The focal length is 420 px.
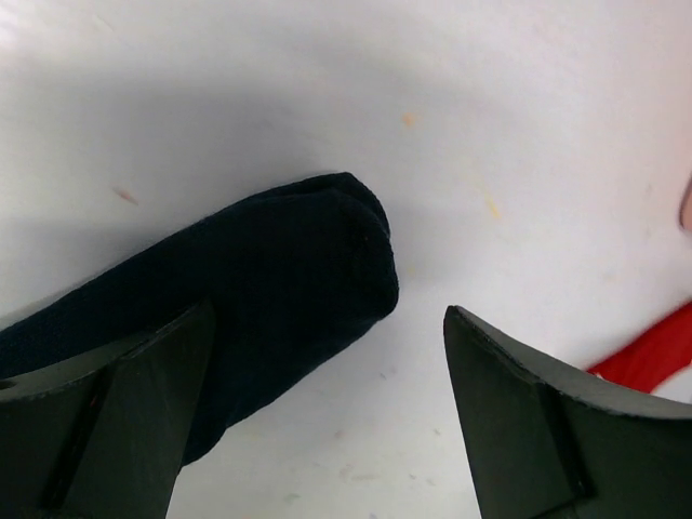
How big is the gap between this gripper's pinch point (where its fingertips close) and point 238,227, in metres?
0.04

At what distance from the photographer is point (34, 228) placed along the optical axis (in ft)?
0.39

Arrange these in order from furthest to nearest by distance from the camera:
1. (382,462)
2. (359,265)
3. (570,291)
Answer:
(570,291) → (382,462) → (359,265)

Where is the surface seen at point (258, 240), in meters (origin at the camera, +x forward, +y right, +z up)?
(0.144, -0.029, 0.007)

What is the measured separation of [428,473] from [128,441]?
0.716 feet

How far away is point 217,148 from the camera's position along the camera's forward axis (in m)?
0.14

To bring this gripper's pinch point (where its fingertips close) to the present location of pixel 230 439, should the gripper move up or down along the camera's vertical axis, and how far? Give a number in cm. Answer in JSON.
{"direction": "down", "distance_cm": 5.8}

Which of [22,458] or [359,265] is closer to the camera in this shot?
[22,458]

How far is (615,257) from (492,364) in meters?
0.25

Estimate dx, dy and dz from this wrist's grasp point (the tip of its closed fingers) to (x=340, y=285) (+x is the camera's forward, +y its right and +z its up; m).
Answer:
(0.010, 0.004, 0.009)

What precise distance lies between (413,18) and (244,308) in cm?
12.4

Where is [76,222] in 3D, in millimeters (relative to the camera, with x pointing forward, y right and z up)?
(125, -80, 12)

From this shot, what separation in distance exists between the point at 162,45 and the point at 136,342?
0.08 metres

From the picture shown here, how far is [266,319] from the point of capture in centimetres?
15.3

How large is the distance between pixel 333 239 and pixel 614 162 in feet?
0.66

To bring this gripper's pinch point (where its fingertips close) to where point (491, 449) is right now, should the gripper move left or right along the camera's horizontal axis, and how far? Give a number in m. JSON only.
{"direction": "right", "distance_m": 0.041}

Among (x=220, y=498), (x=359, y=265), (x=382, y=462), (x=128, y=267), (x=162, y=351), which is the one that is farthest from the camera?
(x=382, y=462)

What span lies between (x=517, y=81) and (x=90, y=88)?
17.2 cm

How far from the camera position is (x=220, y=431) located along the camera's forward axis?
160mm

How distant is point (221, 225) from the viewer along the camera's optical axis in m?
0.14

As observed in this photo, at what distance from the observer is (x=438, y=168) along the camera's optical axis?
18.6cm

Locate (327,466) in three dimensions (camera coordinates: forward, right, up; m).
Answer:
(0.214, -0.009, -0.104)

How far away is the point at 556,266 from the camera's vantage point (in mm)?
257

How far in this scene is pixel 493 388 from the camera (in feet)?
0.32

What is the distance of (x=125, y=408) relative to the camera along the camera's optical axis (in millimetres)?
91

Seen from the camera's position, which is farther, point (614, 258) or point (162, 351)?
point (614, 258)

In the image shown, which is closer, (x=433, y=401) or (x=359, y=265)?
(x=359, y=265)
